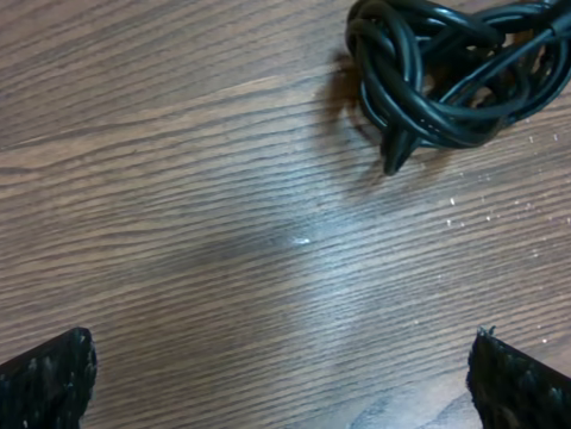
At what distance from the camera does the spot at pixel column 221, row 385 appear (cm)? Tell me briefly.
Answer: About 17.9 cm.
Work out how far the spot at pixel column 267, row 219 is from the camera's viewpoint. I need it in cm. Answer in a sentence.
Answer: It's 18.7 cm away.
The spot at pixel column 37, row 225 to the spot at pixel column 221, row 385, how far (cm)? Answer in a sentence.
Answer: It's about 11.6 cm.
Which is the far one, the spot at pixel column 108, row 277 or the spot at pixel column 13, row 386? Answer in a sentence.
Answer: The farther one is the spot at pixel column 108, row 277.
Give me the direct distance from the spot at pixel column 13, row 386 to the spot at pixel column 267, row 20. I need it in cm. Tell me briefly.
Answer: About 18.8 cm.
